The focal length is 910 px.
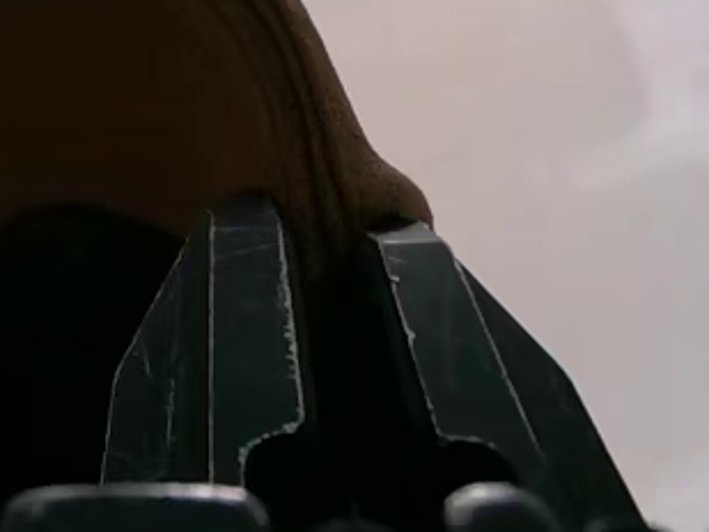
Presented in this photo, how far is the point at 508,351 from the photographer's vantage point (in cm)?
7.6

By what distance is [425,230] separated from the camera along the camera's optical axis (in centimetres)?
9.2

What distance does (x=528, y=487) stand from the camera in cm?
6.5

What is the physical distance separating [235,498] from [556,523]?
0.070 feet

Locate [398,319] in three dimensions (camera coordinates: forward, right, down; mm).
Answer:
(77, 3, 4)

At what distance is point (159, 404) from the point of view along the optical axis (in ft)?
0.224

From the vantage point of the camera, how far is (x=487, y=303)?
80 mm

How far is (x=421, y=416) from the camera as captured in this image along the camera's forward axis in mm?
69

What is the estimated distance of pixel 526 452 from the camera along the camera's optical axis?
0.067m

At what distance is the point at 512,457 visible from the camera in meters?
0.067

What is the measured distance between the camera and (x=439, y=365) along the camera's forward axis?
73 millimetres

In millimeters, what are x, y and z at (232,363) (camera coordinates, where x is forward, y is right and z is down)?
(71, -10, 8)

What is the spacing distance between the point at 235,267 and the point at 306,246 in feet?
0.048

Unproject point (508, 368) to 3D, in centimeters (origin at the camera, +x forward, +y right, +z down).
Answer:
(7.4, 1.2, 0.8)

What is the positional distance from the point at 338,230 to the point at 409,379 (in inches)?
1.05
